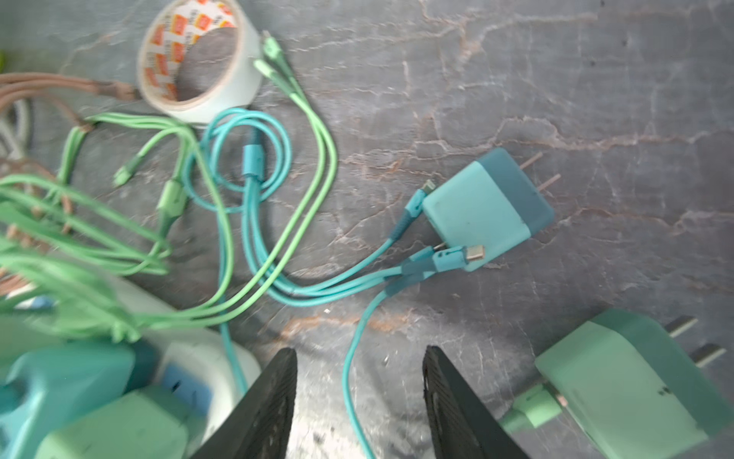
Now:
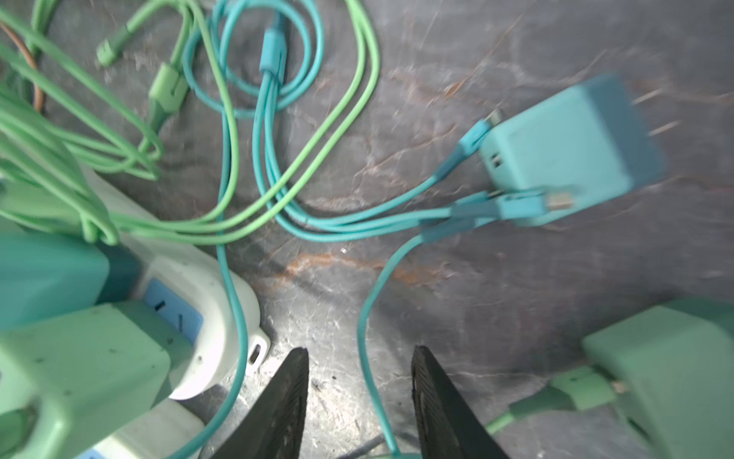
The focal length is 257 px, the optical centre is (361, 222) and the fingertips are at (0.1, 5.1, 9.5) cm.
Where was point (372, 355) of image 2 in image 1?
[362, 402]
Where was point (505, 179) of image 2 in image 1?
[442, 235]
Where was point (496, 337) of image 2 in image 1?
[464, 369]
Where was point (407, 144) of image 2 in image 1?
[367, 214]
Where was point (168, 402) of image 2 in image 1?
out of view
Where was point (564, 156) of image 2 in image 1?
[477, 215]
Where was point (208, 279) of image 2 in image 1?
[215, 355]
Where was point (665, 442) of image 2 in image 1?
[601, 444]
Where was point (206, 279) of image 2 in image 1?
[213, 356]
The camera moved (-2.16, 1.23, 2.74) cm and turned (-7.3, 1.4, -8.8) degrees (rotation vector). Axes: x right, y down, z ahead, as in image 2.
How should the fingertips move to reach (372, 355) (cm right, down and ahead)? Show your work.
In image 1: (362, 402)
Lens distortion: small
With the camera's turn undone = (362, 402) rotated by (7.3, -1.4, 8.8) degrees = (333, 355)
Shift in x = 333 - 372 = -39 px
Pixels from centre = 333 - 361 = -28 px
Depth = (focal length × move right - pixels from centre × move ahead) / shift = (257 × (-2.16) - (-28) × 2.74) / (-39) = (-555.12 - (-76.72)) / (-39) = -478.4 / (-39) = 12.3 cm
Right of the camera ≈ 0.6 cm
Down from the camera ≈ 5.9 cm
Offset = (right, down, depth) - fingertips = (0.6, 5.9, 12.3) - (0.1, 5.1, 9.5) = (0.5, 0.8, 2.8) cm
Would the fingertips close on that exact spot? no
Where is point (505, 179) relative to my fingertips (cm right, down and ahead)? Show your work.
In image 1: (442, 235)
Lens distortion: small
With the camera's turn undone = (442, 235) rotated by (7.3, -1.4, 8.8) degrees = (435, 214)
Shift in x = 435 - 505 = -70 px
Pixels from centre = 435 - 361 = 74 px
Depth = (focal length × move right - pixels from centre × move ahead) / shift = (257 × (-2.16) - 74 × 2.74) / (-70) = (-555.12 - 202.76) / (-70) = -757.88 / (-70) = 10.8 cm
Right of the camera = (x - centre x) × depth / focal length = (505 - 361) × 10.8 / 257 = 6.1 cm
Down from the camera = (y - centre y) × depth / focal length = (179 - 222) × 10.8 / 257 = -1.8 cm
Offset = (right, down, depth) - fingertips = (6.1, -1.8, 10.8) - (0.1, 5.1, 9.5) = (6.0, -6.9, 1.3) cm
Would the fingertips close on that exact spot? no
